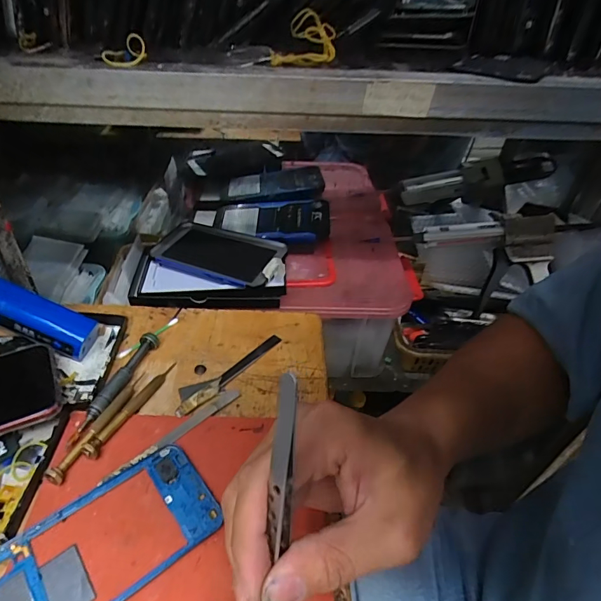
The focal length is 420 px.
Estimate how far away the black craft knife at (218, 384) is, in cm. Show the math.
Opposite edges: (180, 399), (280, 341)
True size across the line of sight ≈ 10.6 cm
Size in the image = √((280 − 180)² + (399 − 341)²) = 116 px
Depth = focal length × true size / size in the image = 420 × 10.6 / 116 = 38.4 cm
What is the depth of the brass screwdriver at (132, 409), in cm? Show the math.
Opposite edges: (173, 364), (88, 457)
True size across the line of sight ≈ 10.5 cm
Size in the image = √((173 − 88)² + (457 − 364)²) = 126 px
Depth = focal length × true size / size in the image = 420 × 10.5 / 126 = 35.0 cm
